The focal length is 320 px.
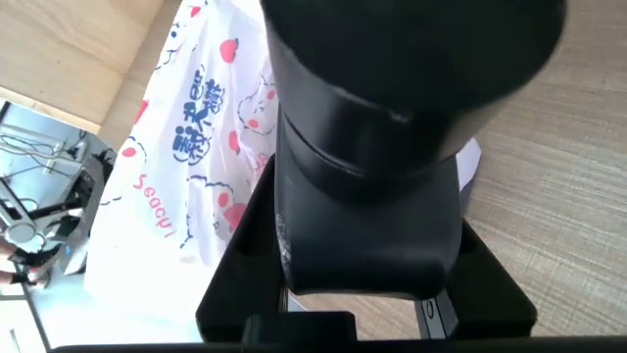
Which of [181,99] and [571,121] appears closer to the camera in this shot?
[571,121]

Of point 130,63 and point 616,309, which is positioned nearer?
point 616,309

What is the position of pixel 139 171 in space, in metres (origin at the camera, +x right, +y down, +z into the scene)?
(-0.176, -0.003, 0.326)

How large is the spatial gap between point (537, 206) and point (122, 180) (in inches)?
13.94

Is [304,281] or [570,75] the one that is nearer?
[304,281]

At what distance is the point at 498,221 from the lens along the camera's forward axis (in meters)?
0.228

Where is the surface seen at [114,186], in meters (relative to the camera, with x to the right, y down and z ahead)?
(-0.189, 0.012, 0.305)

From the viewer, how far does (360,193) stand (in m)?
0.064

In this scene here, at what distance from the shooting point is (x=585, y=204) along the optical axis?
20.6 centimetres

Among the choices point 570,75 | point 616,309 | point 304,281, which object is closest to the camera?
point 304,281

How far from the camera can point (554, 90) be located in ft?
0.780

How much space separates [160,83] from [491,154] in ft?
1.061

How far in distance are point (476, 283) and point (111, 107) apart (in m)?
0.768

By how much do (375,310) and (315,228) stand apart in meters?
0.216

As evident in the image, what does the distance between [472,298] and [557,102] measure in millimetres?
230

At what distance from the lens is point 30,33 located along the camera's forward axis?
1.835 feet

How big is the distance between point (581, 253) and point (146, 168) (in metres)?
0.371

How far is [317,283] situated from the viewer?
0.070 metres

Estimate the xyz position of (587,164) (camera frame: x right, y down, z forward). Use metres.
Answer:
(0.185, -0.006, 0.212)

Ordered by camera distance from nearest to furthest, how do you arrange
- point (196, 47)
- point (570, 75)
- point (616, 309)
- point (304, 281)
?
point (304, 281)
point (616, 309)
point (570, 75)
point (196, 47)

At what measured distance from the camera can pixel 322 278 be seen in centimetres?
6.9

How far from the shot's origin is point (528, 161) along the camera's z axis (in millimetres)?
231

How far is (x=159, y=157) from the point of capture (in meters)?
0.342
